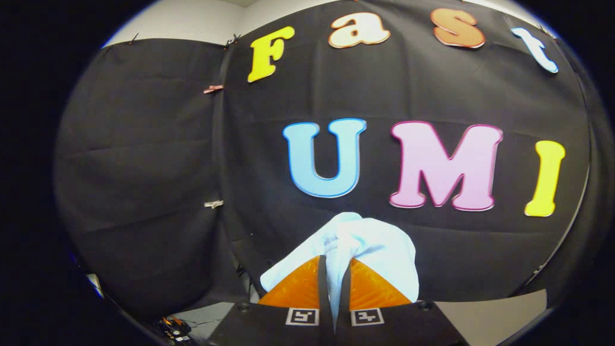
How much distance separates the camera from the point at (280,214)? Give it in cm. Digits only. 86.2
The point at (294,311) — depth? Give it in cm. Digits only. 6.4
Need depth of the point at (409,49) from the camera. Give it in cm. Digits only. 45.8
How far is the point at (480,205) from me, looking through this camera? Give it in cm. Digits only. 41.3
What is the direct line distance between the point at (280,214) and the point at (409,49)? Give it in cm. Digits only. 92.3
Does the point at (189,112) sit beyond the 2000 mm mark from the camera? No
